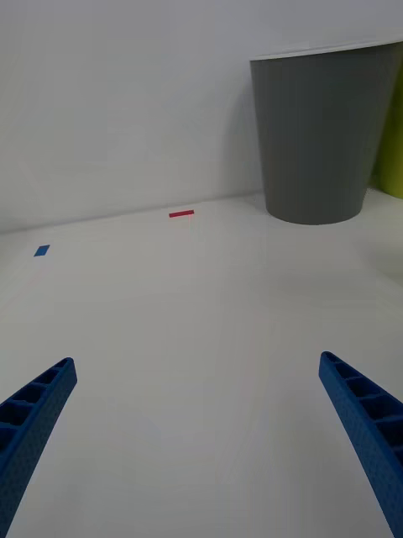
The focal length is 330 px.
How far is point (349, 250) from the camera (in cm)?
43.5
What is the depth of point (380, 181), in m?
0.599
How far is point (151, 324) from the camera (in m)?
0.352
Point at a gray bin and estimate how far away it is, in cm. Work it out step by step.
Pixel: (322, 135)
Edges: (325, 49), (344, 220)
Size in the image = √((344 - 325)² + (220 - 49)²) = 172 px
True size ≈ 23.4 cm
Depth = focal length × true size / size in the image = 330 × 23.4 / 172 = 44.9 cm
